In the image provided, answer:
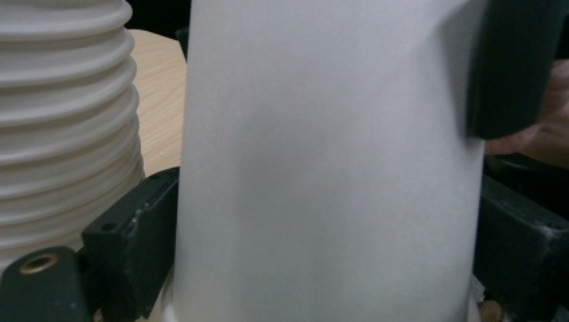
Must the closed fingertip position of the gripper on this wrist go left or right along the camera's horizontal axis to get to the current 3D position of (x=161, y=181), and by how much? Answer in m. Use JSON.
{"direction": "left", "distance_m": 0.044}

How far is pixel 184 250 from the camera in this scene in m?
0.072

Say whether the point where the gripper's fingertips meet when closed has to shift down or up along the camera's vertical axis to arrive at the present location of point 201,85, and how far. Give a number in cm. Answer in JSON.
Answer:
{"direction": "up", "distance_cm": 2.4}

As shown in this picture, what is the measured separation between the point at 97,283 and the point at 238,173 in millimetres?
37

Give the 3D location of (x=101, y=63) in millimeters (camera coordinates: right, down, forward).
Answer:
(-61, -32, 96)

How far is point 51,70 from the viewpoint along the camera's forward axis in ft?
0.277

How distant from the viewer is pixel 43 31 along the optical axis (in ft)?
0.255

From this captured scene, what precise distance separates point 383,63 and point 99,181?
0.385 ft

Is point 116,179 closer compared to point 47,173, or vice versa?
point 47,173

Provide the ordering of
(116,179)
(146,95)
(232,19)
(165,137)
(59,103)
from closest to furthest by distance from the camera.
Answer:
(232,19) < (59,103) < (116,179) < (165,137) < (146,95)

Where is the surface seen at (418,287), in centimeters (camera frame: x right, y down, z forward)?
(2.8, 2.7, 6.1)

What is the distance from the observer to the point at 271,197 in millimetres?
60

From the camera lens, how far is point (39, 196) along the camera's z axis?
0.102 metres

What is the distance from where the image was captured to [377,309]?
6.0 centimetres

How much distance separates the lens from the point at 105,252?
0.061 metres

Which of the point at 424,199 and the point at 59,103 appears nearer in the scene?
the point at 424,199

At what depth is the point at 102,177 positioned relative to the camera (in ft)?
0.391

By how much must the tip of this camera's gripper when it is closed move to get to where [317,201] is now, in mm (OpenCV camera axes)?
(-3, 1, -55)

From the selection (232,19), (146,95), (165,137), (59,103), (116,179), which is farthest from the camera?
(146,95)

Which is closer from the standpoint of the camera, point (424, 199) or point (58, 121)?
point (424, 199)

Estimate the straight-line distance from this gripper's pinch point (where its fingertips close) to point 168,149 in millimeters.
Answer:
209

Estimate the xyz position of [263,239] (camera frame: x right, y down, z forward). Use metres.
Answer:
(-0.004, 0.016, 0.061)

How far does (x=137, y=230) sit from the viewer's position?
0.212ft

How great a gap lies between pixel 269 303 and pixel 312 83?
47 millimetres

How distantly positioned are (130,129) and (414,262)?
0.397ft

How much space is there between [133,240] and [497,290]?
0.274 feet

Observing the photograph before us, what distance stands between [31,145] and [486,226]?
5.13 inches
